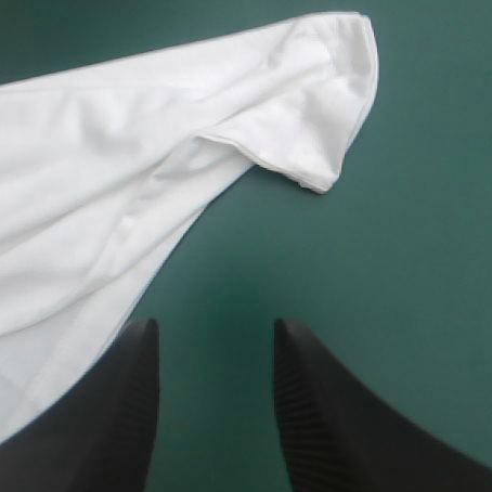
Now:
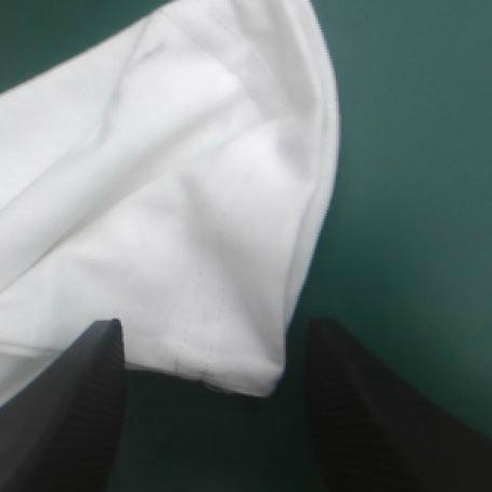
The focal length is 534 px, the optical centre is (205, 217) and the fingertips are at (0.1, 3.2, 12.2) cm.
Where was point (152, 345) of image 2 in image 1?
[282, 159]
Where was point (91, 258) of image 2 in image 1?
[260, 118]
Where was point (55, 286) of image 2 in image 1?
[245, 126]
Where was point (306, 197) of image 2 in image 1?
[363, 104]
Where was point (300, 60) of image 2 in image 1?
[365, 51]
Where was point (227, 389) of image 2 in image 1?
[310, 184]
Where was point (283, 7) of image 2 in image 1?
[361, 28]
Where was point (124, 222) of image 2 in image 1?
[274, 106]
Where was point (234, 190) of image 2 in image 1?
[331, 98]
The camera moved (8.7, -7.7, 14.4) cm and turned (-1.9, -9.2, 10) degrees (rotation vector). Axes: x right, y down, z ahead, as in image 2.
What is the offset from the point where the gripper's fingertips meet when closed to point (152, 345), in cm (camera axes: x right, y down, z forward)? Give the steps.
Same point in image 1: (282, 159)
Lens distortion: small
With the camera's turn undone = (282, 159) rotated by (1.9, 9.2, -10) degrees = (359, 118)
Shift in y = 118 - 345 = -227 px
Pixels from centre = 118 - 217 = -99 px
Depth = (focal length * move down - pixels from centre * move ahead) / shift = (534 * (-7.7) - (-99) * 14.4) / (-227) = (-4111.8 - (-1425.6)) / (-227) = -2686.2 / (-227) = 11.8 cm
Right of the camera = (x - centre x) * depth / focal length = (152 - 205) * 11.8 / 534 = -1.2 cm
Down from the camera = (y - centre y) * depth / focal length = (345 - 217) * 11.8 / 534 = 2.8 cm
From the fingertips = (right, down, depth) - fingertips = (-1.2, 2.8, 11.8) - (0.1, 3.2, 12.2) = (-1.3, -0.4, -0.4) cm
Between the fingers? yes
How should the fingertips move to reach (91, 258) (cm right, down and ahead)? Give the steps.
Same point in image 1: (260, 118)
Lens distortion: small
With the camera's turn undone = (260, 118) rotated by (1.9, 9.2, -10) degrees = (329, 81)
Shift in x = 329 - 91 = 238 px
Pixels from centre = 329 - 205 = 124 px
Depth = (focal length * move right - pixels from centre * move ahead) / shift = (534 * 8.7 - 124 * 14.4) / 238 = (4645.8 - 1785.6) / 238 = 2860.2 / 238 = 12.0 cm
Right of the camera = (x - centre x) * depth / focal length = (91 - 205) * 12.0 / 534 = -2.6 cm
Down from the camera = (y - centre y) * depth / focal length = (258 - 217) * 12.0 / 534 = 0.9 cm
From the fingertips = (right, down, depth) - fingertips = (-2.6, 0.9, 12.0) - (0.1, 3.2, 12.2) = (-2.7, -2.3, -0.2) cm
Between the fingers? no
